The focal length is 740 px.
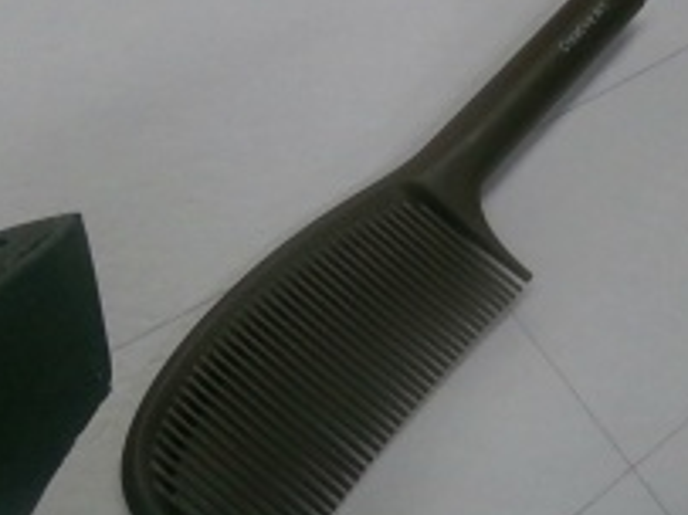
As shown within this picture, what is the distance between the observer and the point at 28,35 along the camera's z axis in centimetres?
21.4

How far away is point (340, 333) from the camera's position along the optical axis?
176 mm

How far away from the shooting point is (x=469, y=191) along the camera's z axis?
0.635 ft

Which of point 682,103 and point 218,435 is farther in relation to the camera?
point 682,103

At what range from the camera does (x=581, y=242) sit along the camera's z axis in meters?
0.203

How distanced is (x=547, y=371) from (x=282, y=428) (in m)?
0.069

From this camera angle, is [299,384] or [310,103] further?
[310,103]

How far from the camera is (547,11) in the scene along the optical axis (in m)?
0.241

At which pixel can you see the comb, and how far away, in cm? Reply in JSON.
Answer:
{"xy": [333, 374], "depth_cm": 17.4}

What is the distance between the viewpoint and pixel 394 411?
0.173 m

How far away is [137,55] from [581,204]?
13.2 cm

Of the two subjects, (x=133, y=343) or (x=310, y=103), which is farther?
(x=310, y=103)

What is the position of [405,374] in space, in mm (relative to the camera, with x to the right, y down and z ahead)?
(15, 28, 176)

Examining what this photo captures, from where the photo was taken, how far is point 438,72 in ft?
0.736

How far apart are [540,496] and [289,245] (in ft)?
0.282

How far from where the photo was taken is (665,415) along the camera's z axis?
7.16 inches

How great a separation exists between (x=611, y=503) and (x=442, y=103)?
122 millimetres

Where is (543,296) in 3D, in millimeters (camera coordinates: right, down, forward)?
(54, 10, 194)
